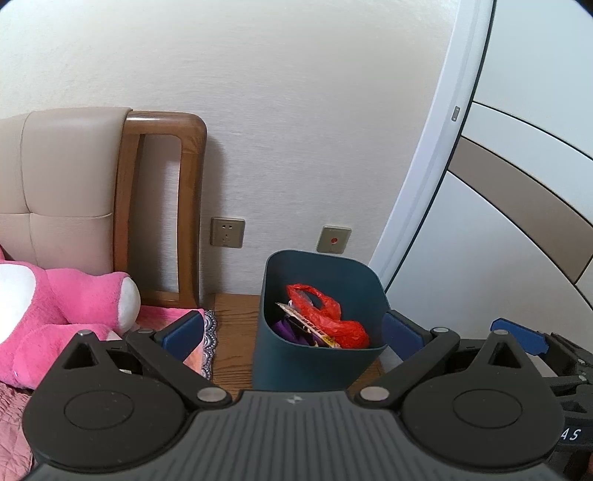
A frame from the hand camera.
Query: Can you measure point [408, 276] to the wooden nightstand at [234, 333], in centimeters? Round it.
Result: That's roughly 50 cm.
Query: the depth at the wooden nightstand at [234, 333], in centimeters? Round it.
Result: Approximately 66 cm.
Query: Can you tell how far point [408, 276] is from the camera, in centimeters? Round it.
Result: Roughly 72 cm from the viewpoint.
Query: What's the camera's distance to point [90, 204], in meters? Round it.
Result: 0.43 m or so.
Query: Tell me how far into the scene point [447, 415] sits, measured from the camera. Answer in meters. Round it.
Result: Estimated at 0.04 m.
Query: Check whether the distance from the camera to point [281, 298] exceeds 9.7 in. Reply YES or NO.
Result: YES
